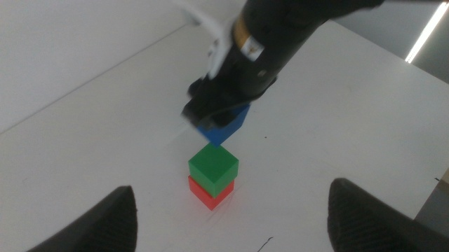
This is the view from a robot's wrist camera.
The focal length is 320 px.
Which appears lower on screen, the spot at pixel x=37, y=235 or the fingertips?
The spot at pixel x=37, y=235

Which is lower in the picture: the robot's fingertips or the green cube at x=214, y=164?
The robot's fingertips

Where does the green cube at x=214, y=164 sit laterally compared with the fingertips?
Left: 0.7 in

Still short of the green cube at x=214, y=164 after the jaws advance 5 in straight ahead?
Yes

